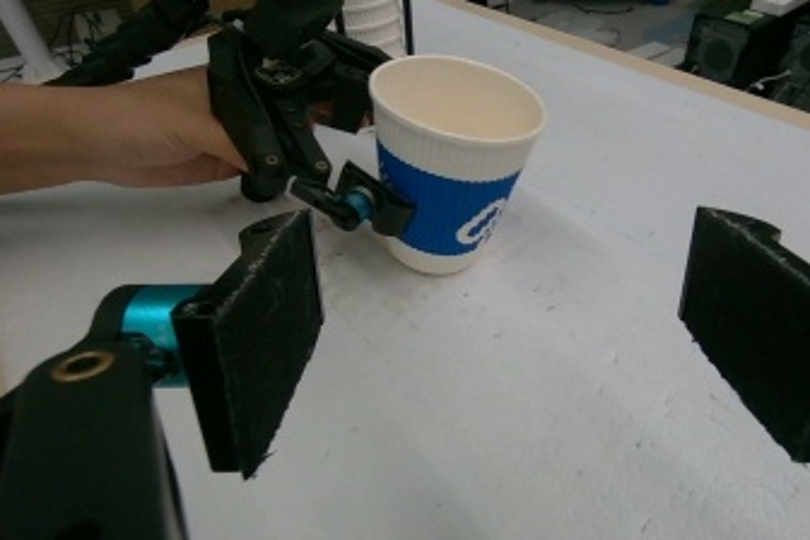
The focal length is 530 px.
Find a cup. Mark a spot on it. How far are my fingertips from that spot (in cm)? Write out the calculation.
Where the fingertips would meet: pixel (501, 299), depth ≈ 11.2 cm
Cup: pixel (459, 114), depth ≈ 27.8 cm
Forward = object depth - fingertip depth = 27.8 - 11.2 = 16.6 cm
Right of the fingertips ≈ -0.9 cm
Down from the fingertips ≈ -8.8 cm
Total distance = √(forward² + right² + down²) = √(16.6² + (-0.9)² + (-8.8)²) = 18.8 cm
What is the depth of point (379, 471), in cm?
20.7
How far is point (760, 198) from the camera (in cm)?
33.0
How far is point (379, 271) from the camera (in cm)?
29.1
